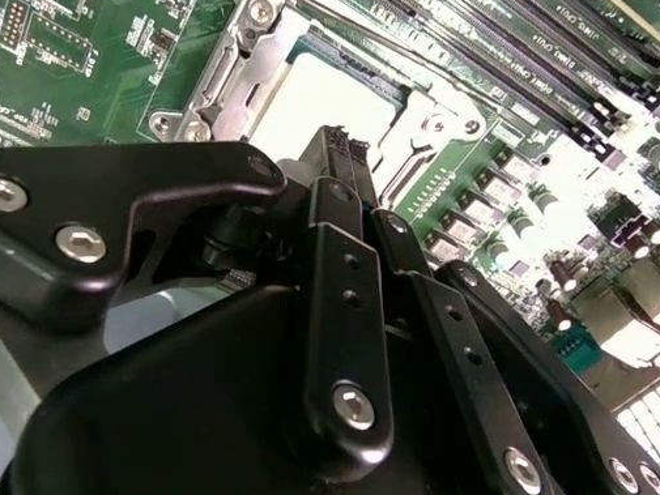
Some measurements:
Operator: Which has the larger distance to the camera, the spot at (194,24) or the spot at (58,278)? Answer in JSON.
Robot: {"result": "spot at (194,24)"}
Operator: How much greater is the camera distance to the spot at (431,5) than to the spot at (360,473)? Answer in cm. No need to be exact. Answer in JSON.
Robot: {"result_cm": 10}
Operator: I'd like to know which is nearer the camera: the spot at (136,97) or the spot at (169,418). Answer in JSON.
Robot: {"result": "spot at (169,418)"}
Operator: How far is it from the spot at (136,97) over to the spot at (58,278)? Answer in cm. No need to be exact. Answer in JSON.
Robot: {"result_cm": 13}
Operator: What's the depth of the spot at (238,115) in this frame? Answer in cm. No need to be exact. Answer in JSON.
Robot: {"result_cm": 18}
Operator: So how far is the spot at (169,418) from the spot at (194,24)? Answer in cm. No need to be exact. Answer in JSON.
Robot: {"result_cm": 14}
